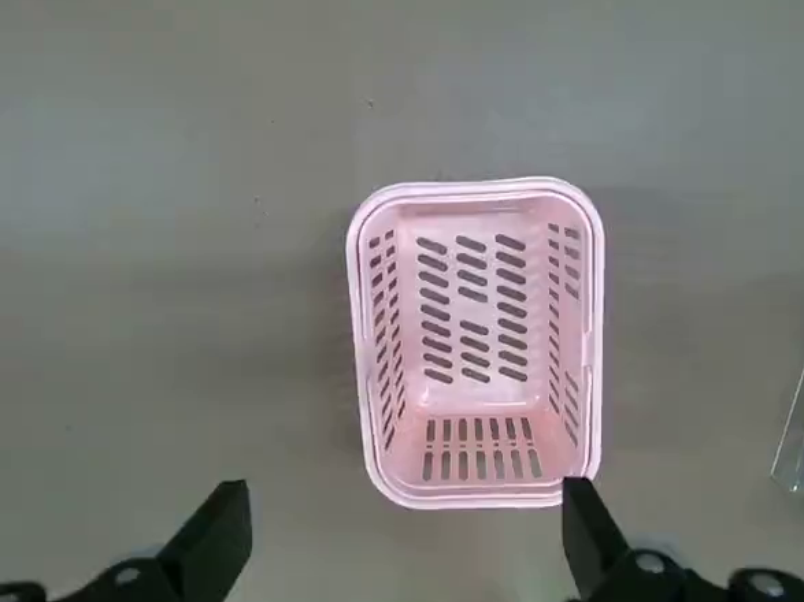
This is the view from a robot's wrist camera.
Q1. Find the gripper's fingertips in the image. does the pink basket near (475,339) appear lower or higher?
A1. higher

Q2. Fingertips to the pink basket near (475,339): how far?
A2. 42.6 cm

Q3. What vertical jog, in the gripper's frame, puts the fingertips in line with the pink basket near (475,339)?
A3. 4.2 cm down

